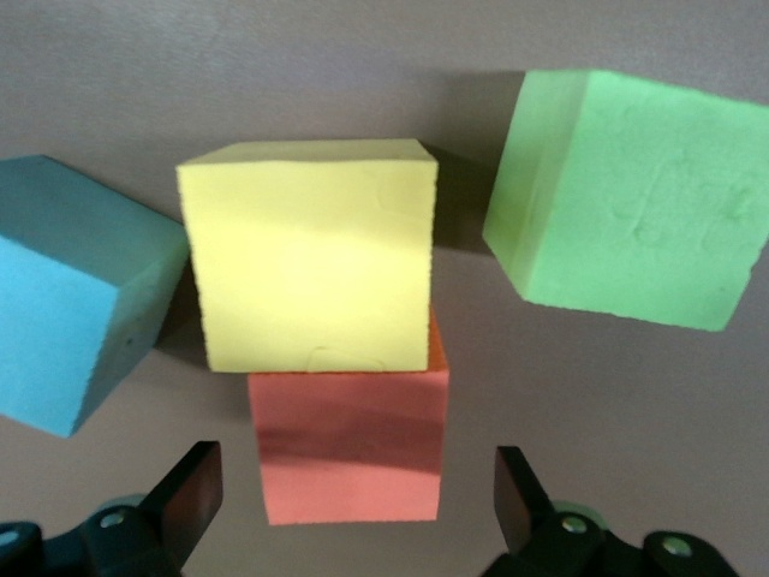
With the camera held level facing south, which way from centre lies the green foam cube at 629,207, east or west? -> west
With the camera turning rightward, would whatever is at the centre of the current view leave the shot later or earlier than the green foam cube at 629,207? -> earlier
